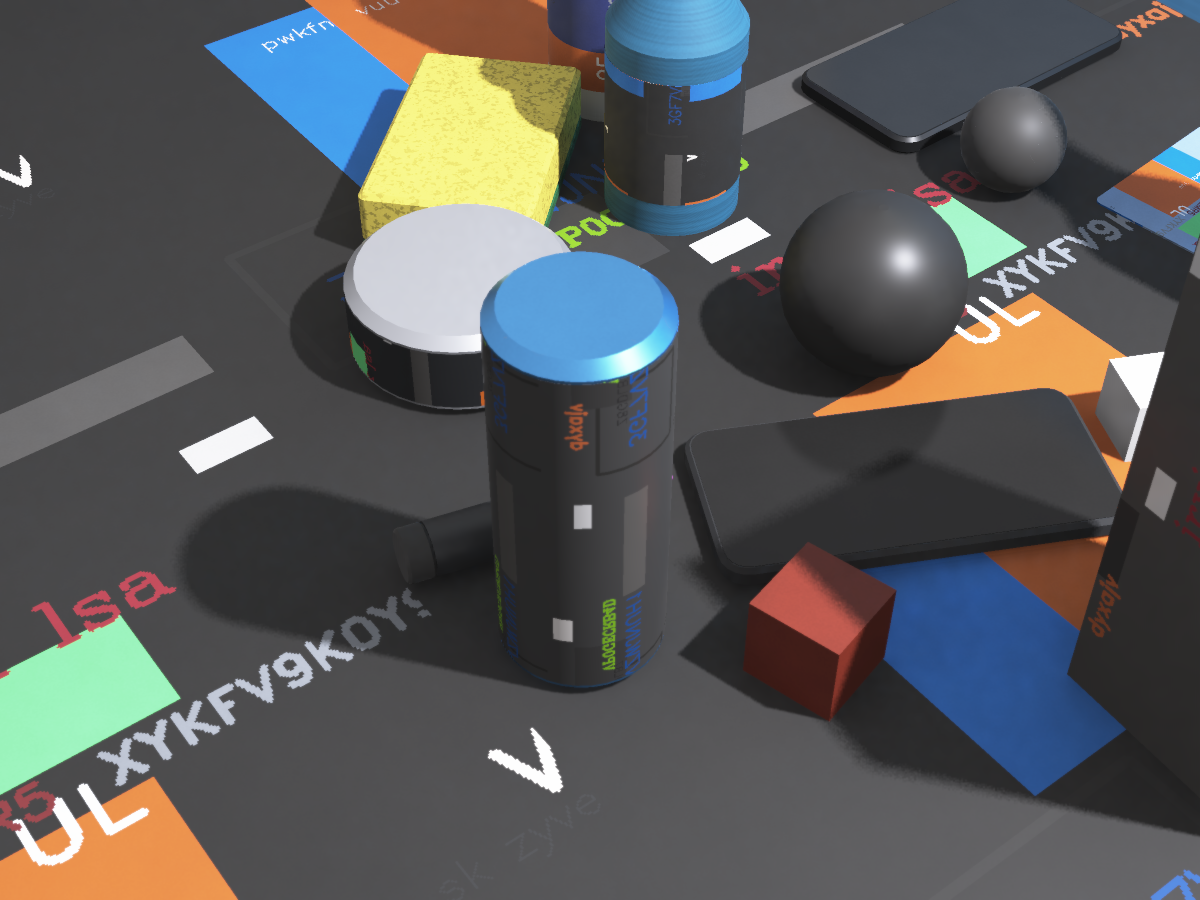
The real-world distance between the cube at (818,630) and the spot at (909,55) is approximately 0.363 m.
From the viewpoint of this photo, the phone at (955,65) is 0.778 m away.
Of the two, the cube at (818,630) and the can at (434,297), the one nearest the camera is the cube.
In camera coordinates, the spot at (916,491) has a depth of 0.588 m.
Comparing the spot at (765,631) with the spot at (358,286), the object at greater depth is the spot at (358,286).
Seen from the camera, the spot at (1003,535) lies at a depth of 0.575 m.
